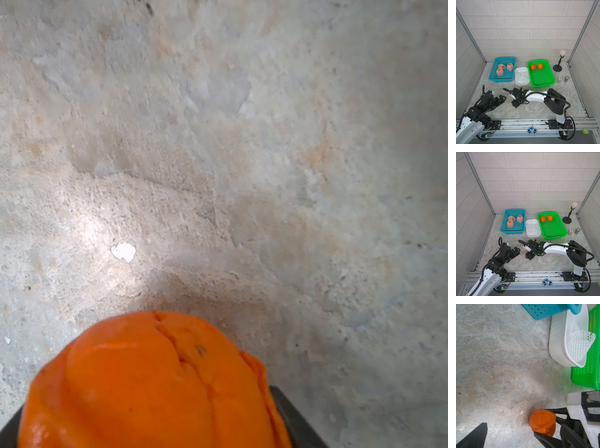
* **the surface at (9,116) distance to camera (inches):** 5
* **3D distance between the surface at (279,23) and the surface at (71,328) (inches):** 5
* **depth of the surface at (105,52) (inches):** 5
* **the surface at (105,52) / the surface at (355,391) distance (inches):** 6
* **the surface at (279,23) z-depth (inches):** 5
